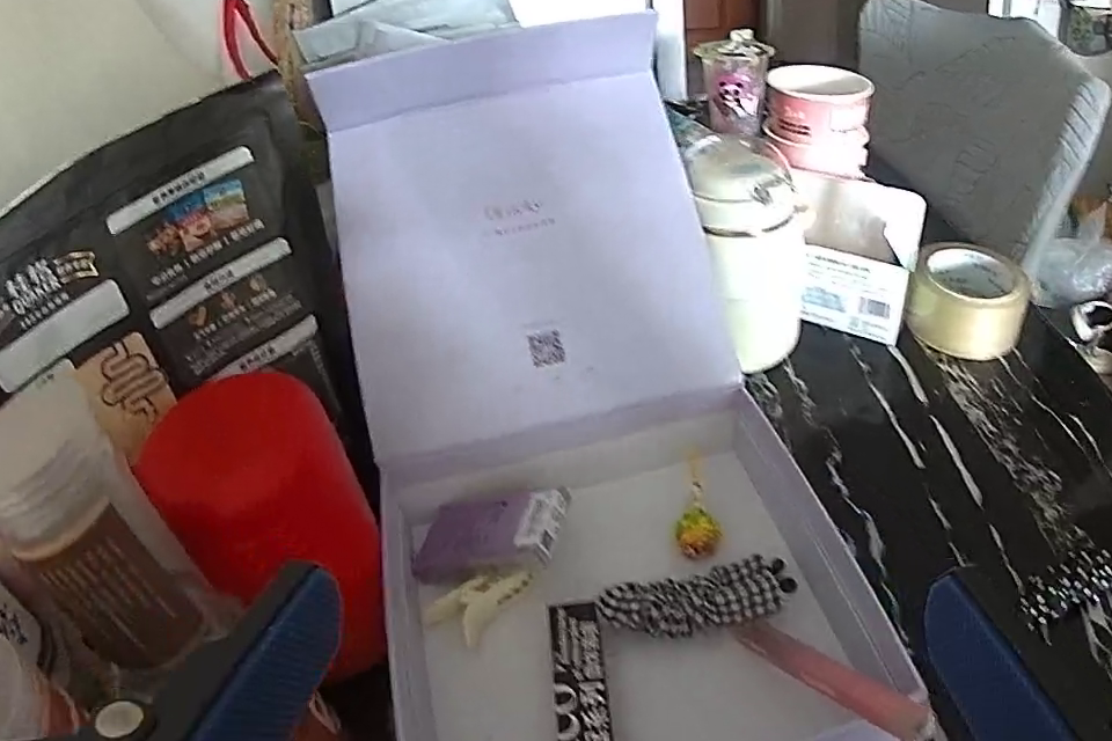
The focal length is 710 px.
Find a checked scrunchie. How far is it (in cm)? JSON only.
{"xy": [689, 602], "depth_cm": 34.2}
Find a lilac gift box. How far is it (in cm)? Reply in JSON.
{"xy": [446, 735], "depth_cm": 31.2}
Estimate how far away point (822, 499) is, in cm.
42.3
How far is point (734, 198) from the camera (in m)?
0.43
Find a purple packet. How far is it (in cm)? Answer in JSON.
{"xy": [494, 534], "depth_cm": 36.4}
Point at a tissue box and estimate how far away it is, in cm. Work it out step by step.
Pixel: (855, 270)
Edges: (834, 328), (863, 181)
Size in pixels = √((863 - 834)² + (328 - 181)²) = 150 px
True size ≈ 11.9 cm
Distance from the camera = focal length · true size / size in pixels = 710 · 11.9 / 150 = 56.3 cm
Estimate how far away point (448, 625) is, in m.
0.36
